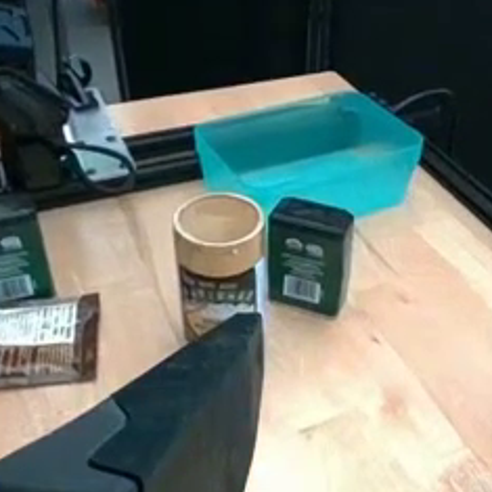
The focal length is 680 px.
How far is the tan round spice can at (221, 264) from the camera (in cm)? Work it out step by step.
Real span ≈ 5.2 cm
Edges: (179, 268), (262, 262)
Span in pixels = √((262 − 179)² + (268 − 262)²) = 83 px
Depth = focal length × real span ÷ span in pixels = 680 × 5.2 ÷ 83 = 42.6 cm
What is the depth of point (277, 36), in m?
1.384
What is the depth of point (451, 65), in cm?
148.7
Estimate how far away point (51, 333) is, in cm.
47.9
